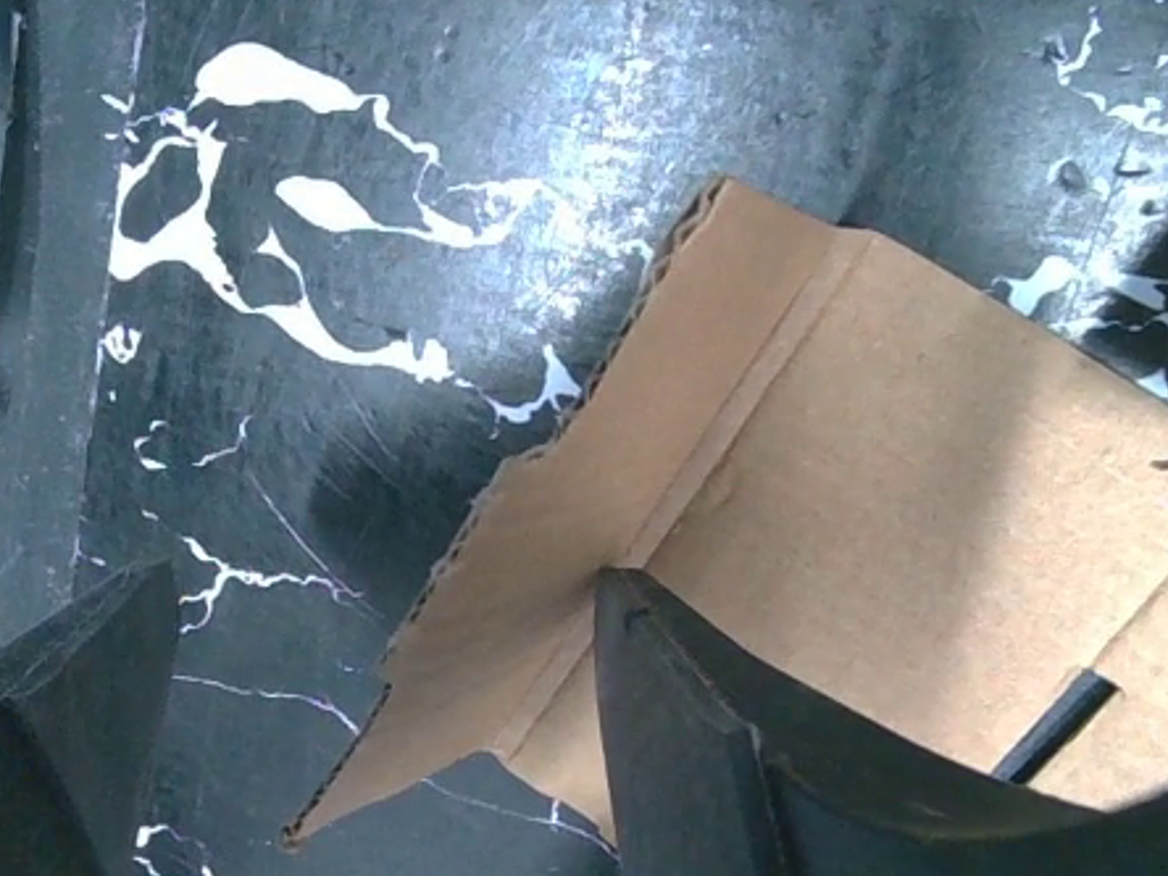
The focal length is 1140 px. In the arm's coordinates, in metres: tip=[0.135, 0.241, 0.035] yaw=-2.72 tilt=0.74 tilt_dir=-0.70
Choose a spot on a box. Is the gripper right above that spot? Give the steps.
Box: pixel (948, 522)
Spot straight below the gripper: (434, 545)
Gap right in the picture ≈ 0.069 m
Gap up in the picture ≈ 0.011 m
Picture right, in the arm's axes = (cos(yaw), sin(yaw)) = (cos(-2.72), sin(-2.72)) = (-0.912, -0.409)
Picture up, in the arm's axes = (-sin(yaw), cos(yaw)) = (0.409, -0.912)
Move = gap right * picture right + gap up * picture up = 0.069 * (-0.912, -0.409) + 0.011 * (0.409, -0.912) = (-0.058, -0.038) m
New position = tip + move = (0.135, 0.241) + (-0.058, -0.038) = (0.077, 0.203) m
Length of the move = sqrt((-0.058)^2 + (-0.038)^2) = 0.069 m
Lined up (within 0.02 m)? 0.069 >= 0.02, so no
